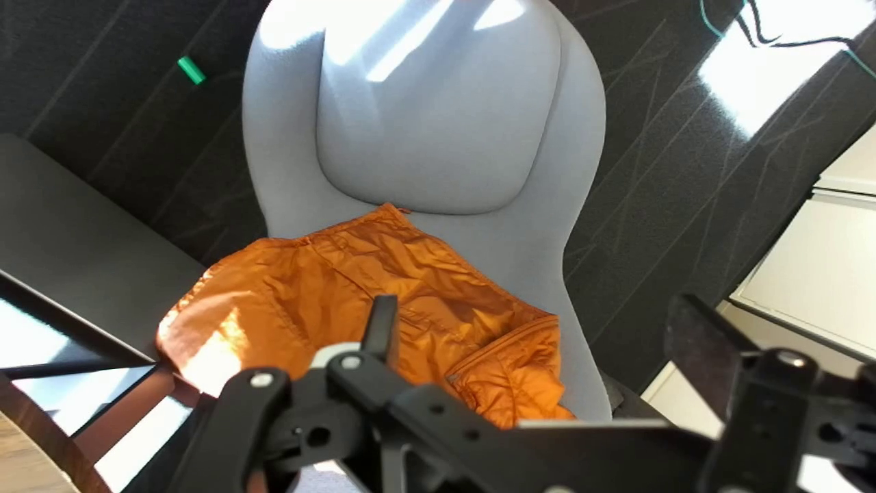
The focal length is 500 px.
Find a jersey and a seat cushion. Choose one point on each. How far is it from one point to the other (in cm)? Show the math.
Jersey: pixel (410, 274), depth: about 89.7 cm
Seat cushion: pixel (439, 130), depth: about 90.1 cm
Difference across the image: about 26.4 cm
Depth difference = 90.1 - 89.7 = 0.4 cm
Distance = sqrt(difference across the image^2 + depth difference^2) = sqrt(26.4^2 + 0.4^2) = 26.4 cm
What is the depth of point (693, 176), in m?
1.61
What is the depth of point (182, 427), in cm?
79.0
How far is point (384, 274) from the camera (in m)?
0.86
